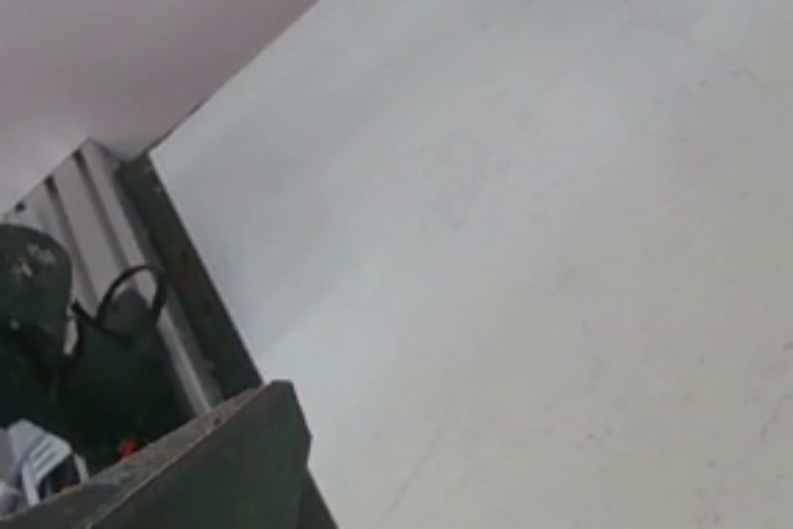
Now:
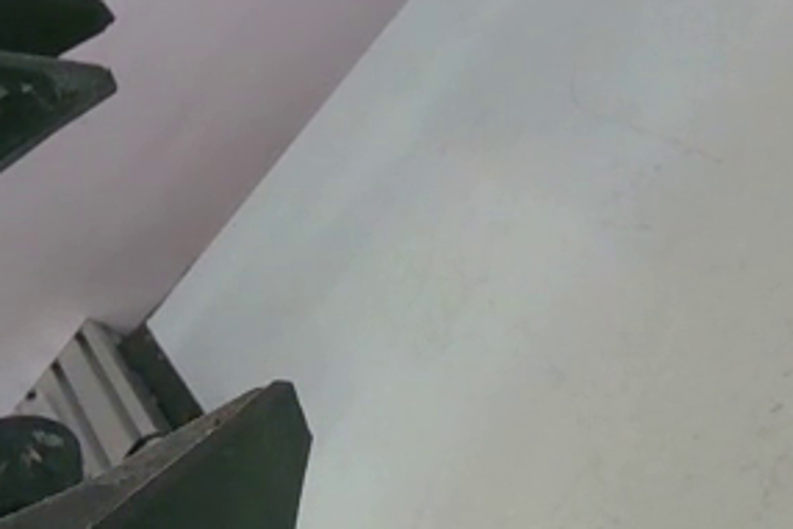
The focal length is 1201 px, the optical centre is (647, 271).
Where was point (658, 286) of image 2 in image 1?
[686, 203]
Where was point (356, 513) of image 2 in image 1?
[343, 382]
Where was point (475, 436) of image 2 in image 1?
[474, 322]
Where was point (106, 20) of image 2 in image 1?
out of view
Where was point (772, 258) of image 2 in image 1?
out of view
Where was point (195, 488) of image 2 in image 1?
on the gripper
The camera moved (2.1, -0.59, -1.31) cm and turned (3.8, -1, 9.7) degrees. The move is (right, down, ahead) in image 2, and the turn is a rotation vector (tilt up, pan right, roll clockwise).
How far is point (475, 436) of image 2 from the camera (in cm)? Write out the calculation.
Match in image 1: (474, 322)
Lens distortion: small
With the camera's turn undone = (474, 322) rotated by (-3.8, 1, -9.7) degrees = (512, 428)
Parallax in x = 512 − 475 = 37 px
Pixels from centre = 512 − 647 = -135 px
Depth = (focal length × move right − pixels from centre × move ahead) / parallax = (1201 × 2.1 − (-135) × (-1.31)) / 37 = (2522.1 − 176.85) / 37 = 2345.25 / 37 = 63.4 cm
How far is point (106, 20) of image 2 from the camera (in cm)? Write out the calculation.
Match in image 1: out of view, so can't triangulate
Depth by eye ≈ 54.3 cm
